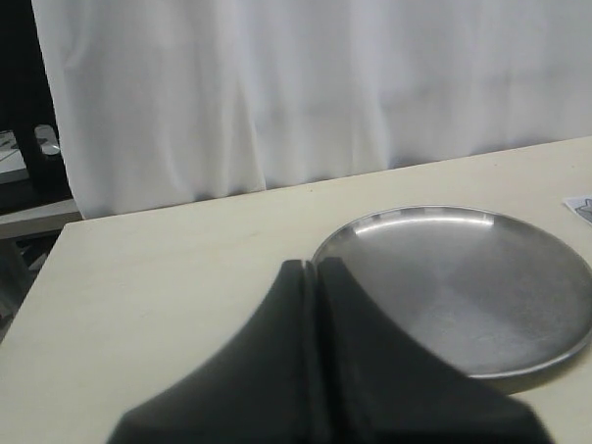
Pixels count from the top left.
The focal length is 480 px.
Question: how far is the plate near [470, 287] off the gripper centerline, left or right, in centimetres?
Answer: 14.3 centimetres to the right

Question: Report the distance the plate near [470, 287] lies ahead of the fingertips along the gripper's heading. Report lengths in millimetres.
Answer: Approx. 279 millimetres

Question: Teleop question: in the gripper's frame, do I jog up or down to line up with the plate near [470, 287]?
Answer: Down

